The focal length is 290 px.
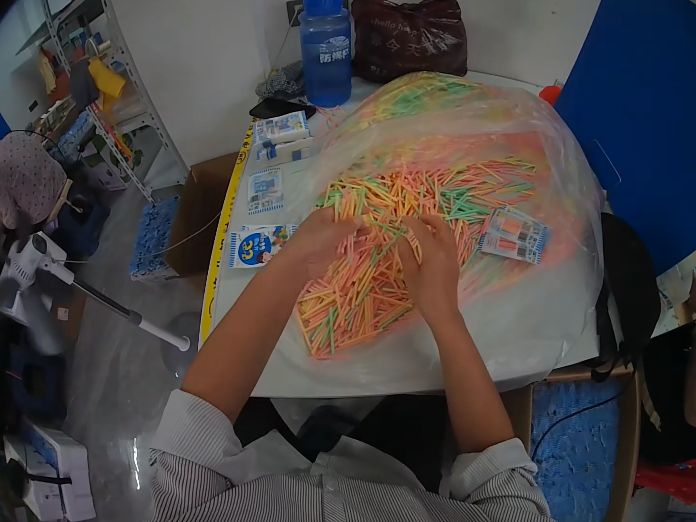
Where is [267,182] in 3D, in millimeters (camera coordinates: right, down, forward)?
(-153, -148, 524)

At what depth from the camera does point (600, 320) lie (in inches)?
14.41

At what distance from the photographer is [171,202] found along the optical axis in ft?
3.767

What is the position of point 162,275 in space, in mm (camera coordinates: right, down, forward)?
(-784, 48, 1050)

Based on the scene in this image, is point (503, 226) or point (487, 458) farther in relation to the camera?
point (503, 226)

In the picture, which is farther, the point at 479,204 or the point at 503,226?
the point at 479,204

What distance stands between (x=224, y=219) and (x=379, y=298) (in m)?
0.309

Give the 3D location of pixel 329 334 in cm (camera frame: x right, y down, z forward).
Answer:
(-2.5, 9.6, 37.5)

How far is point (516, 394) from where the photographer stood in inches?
16.62

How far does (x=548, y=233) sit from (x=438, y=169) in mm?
230

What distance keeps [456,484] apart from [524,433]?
0.863 feet

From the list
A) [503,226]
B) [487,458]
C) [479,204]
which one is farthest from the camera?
[479,204]

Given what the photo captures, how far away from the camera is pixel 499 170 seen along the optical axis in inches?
20.91

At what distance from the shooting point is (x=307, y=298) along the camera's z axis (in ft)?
1.324

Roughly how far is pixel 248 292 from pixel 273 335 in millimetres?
52

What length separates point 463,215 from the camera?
45.1cm

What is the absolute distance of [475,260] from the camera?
0.427 metres

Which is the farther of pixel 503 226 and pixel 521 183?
pixel 521 183

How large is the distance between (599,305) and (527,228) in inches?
8.17

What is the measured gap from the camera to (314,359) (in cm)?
36.3

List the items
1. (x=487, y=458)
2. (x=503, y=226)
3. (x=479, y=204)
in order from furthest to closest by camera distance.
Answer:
(x=479, y=204) > (x=503, y=226) > (x=487, y=458)

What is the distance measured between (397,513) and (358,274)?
31.4 cm

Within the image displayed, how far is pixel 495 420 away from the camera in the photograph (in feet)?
0.873
